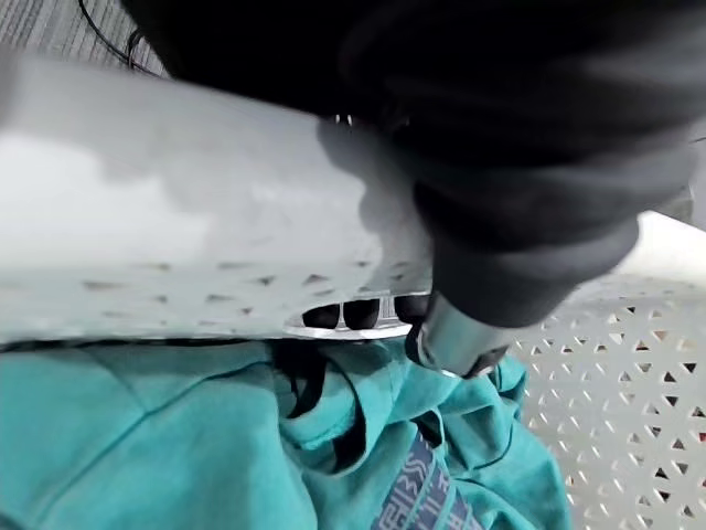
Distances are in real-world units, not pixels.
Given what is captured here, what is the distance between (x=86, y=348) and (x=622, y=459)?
0.273 m

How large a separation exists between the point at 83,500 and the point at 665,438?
28.7 cm

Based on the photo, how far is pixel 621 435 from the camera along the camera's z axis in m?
0.180

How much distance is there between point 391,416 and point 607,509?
7.51 inches

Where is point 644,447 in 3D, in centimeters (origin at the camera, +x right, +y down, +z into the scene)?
(14.9, 9.0, 17.4)

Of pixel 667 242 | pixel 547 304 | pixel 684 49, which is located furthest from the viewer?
pixel 667 242

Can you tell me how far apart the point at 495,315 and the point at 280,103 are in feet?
0.202

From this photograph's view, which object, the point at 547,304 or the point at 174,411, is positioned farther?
the point at 174,411

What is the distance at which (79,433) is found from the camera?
8.7 cm

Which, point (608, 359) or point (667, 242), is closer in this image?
point (667, 242)

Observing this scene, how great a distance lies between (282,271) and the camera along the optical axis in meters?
0.064

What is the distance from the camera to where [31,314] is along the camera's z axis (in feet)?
0.233

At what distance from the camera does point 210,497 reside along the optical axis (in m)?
0.094

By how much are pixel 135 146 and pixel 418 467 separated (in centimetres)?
14.0

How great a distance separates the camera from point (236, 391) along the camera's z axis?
10.5 cm

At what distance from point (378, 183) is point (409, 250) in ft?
0.051

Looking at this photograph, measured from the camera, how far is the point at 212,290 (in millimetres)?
69

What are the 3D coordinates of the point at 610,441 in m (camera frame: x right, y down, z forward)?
(0.137, 0.091, 0.183)

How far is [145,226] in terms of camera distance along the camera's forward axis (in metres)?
0.051

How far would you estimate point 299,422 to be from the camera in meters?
0.113

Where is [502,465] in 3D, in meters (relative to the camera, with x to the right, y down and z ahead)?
(0.077, 0.103, 0.183)

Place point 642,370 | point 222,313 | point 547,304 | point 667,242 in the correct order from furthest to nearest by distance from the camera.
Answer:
1. point 642,370
2. point 667,242
3. point 222,313
4. point 547,304

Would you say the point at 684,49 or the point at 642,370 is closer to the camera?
the point at 684,49
